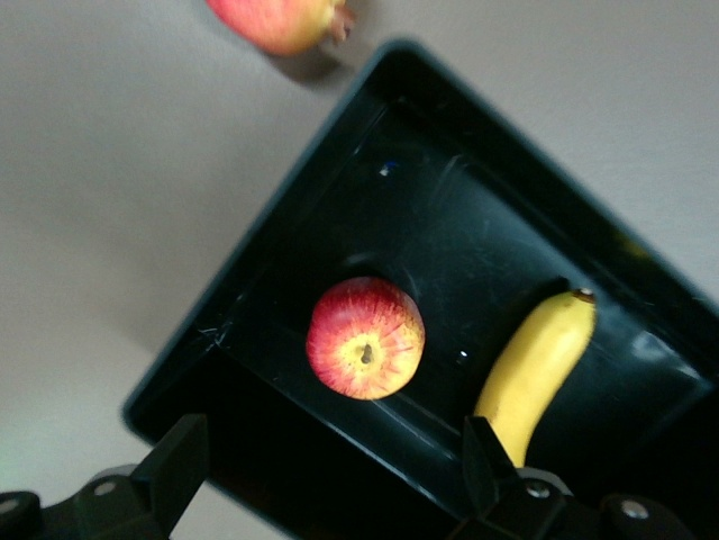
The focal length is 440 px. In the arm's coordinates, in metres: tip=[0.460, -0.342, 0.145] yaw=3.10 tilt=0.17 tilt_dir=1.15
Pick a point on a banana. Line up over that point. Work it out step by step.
Banana: at (538, 362)
Spot straight below the gripper: (354, 346)
Error right in the image: about 0.114 m
Error up in the image: about -0.022 m
Image right, in the arm's axes = (cos(yaw), sin(yaw)) = (cos(3.10), sin(3.10)) = (-0.999, 0.042)
Image up, in the arm's axes = (-sin(yaw), cos(yaw)) = (-0.042, -0.999)
Move = error right * image right + error up * image up = 0.114 * (-0.999, 0.042) + (-0.022) * (-0.042, -0.999) = (-0.113, 0.027) m
New position = tip + move = (0.460, -0.342) + (-0.113, 0.027) = (0.347, -0.315) m
Distance to move = sqrt((-0.113)^2 + 0.027^2) = 0.116 m
Lined up before moving (within 0.02 m)? 0.116 >= 0.02, so no
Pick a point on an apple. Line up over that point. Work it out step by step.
Apple: at (365, 339)
Spot straight below the gripper: (354, 346)
Error right in the image: about 0.007 m
Error up in the image: about 0.004 m
Image right, in the arm's axes = (cos(yaw), sin(yaw)) = (cos(3.10), sin(3.10)) = (-0.999, 0.042)
Image up, in the arm's axes = (-sin(yaw), cos(yaw)) = (-0.042, -0.999)
Move = error right * image right + error up * image up = 0.007 * (-0.999, 0.042) + 0.004 * (-0.042, -0.999) = (-0.007, -0.004) m
New position = tip + move = (0.460, -0.342) + (-0.007, -0.004) = (0.453, -0.346) m
Distance to move = sqrt((-0.007)^2 + (-0.004)^2) = 0.008 m
Lined up before moving (within 0.02 m)? 0.008 < 0.02, so yes
